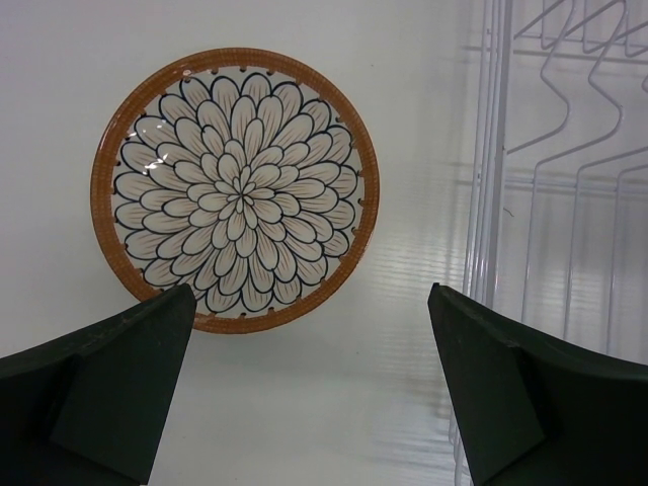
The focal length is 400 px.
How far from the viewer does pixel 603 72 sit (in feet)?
1.02

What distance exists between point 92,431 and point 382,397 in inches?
9.64

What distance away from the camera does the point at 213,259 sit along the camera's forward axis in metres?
0.30

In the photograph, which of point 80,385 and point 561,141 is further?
point 561,141

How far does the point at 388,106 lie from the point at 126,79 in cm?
21.6

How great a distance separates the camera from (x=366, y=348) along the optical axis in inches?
11.87

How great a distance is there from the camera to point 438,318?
5.37 inches

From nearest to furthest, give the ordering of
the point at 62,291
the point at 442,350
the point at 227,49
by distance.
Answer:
the point at 442,350, the point at 227,49, the point at 62,291

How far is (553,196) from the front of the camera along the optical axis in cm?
30.6

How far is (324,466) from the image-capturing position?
296 mm

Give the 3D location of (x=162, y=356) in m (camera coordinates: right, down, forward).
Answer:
(-0.050, 0.034, 0.120)

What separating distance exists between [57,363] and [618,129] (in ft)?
1.24

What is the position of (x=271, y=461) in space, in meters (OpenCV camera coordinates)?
(-0.042, 0.164, 0.297)

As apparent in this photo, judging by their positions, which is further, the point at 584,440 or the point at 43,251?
the point at 43,251

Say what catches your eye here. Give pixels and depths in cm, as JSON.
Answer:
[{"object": "rack", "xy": [567, 203], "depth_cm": 30.5}]

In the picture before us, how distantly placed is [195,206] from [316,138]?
10.6cm

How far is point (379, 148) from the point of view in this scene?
1.028ft

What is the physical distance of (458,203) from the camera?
1.012ft
